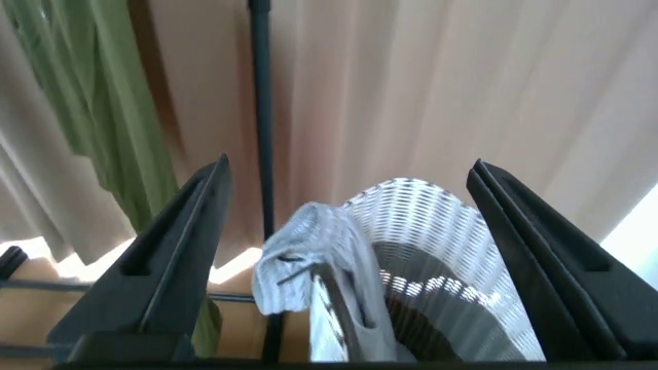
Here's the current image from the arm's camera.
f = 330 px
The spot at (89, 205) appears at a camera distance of 75 cm.
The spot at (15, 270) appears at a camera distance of 82 cm.
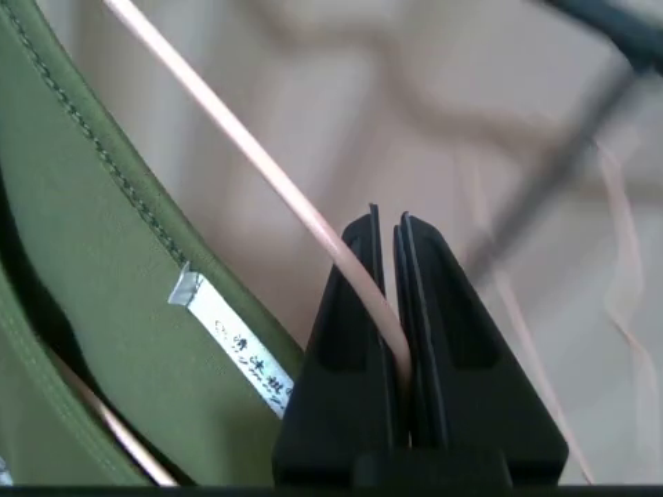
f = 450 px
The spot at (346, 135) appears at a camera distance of 55 cm.
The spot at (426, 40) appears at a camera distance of 46 cm.
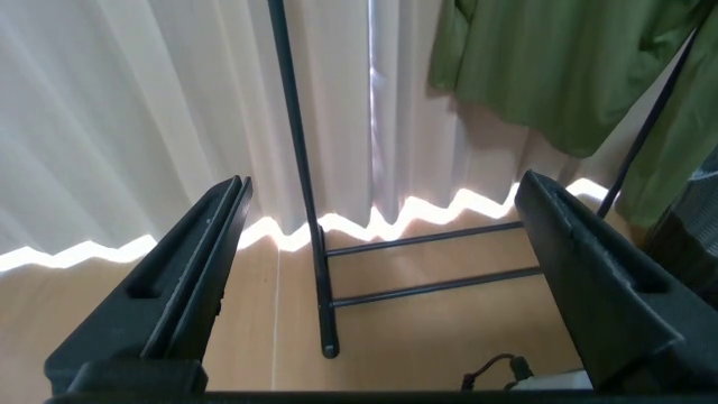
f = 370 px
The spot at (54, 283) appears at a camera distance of 106 cm.
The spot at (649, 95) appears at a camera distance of 64 cm.
